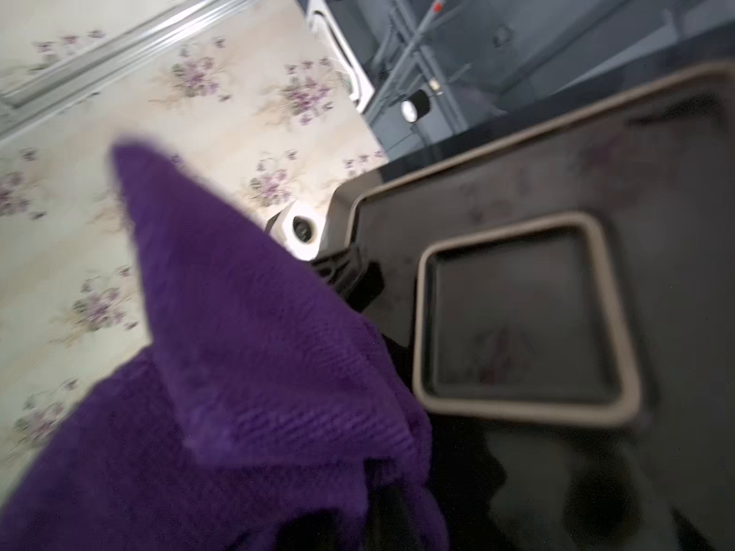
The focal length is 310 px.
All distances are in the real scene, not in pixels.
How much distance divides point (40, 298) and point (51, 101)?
0.326 m

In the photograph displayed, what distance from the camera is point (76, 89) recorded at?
51.7 centimetres

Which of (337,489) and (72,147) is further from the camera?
(72,147)

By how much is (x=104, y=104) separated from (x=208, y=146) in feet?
0.607

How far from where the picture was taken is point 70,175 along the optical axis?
1.748 ft

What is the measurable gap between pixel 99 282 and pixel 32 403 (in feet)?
0.763

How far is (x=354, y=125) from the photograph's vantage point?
0.685m

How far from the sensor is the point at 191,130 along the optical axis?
589 millimetres

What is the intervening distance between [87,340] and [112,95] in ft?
1.414

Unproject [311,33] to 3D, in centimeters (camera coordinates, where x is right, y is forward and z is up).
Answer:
(-12.0, 64.6, 48.3)

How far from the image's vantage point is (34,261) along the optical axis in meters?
0.523

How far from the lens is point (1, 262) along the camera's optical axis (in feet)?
1.668

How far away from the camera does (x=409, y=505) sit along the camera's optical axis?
3.14 inches

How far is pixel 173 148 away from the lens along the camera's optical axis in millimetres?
581

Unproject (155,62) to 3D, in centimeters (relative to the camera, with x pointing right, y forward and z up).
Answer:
(-40.3, 56.3, 37.9)

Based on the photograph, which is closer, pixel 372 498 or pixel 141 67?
pixel 372 498
